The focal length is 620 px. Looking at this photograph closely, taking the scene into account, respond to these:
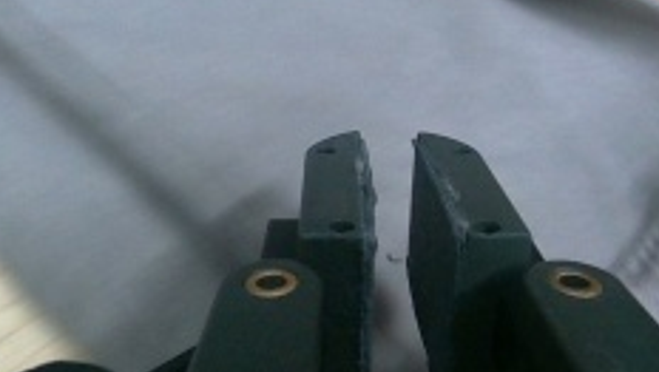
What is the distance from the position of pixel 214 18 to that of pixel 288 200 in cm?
6.0

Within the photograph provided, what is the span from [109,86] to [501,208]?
108 mm

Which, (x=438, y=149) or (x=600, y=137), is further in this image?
(x=600, y=137)

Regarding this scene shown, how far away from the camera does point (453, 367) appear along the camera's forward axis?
3.05 inches

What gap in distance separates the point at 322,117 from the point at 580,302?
0.100 metres

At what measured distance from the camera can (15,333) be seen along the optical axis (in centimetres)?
12.1

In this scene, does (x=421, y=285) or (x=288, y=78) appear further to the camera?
(x=288, y=78)

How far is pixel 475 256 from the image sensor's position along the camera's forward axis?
0.247 ft

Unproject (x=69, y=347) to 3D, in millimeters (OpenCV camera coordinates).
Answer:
(-51, 32, 122)

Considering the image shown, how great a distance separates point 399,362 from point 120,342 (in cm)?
5.5

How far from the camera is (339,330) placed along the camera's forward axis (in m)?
0.079

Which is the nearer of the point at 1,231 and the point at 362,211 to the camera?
the point at 362,211

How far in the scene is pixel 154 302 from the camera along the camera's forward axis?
0.129 meters

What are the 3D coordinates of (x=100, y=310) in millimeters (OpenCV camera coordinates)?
(-47, 25, 126)

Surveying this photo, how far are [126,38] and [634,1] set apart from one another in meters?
0.134

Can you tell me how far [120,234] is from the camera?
135 mm

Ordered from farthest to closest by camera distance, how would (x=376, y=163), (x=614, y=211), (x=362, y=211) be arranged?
(x=376, y=163) > (x=614, y=211) > (x=362, y=211)

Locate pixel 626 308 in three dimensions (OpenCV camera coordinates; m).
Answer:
(0.032, 0.013, 0.066)

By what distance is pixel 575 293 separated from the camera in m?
0.069

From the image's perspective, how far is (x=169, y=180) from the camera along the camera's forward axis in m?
0.142

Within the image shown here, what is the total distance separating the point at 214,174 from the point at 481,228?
8.1cm

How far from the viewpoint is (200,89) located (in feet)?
0.509

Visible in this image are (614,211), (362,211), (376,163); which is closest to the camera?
(362,211)
